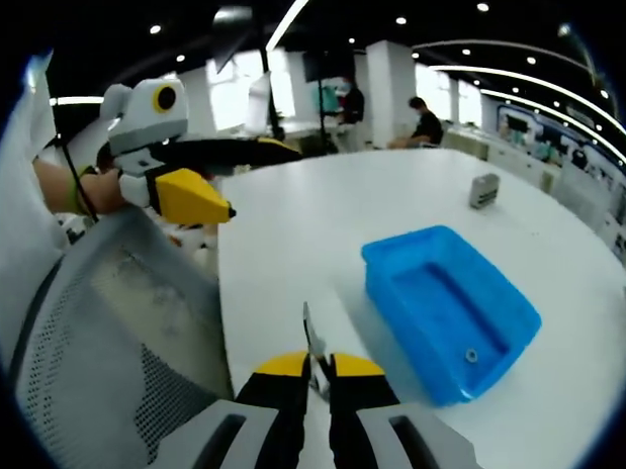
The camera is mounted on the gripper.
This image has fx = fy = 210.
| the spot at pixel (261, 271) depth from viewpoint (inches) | 10.4 |
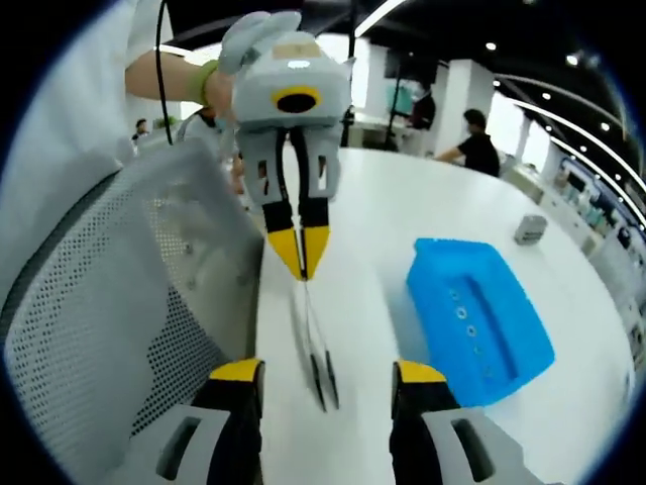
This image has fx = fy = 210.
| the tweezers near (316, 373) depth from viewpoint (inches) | 5.9 |
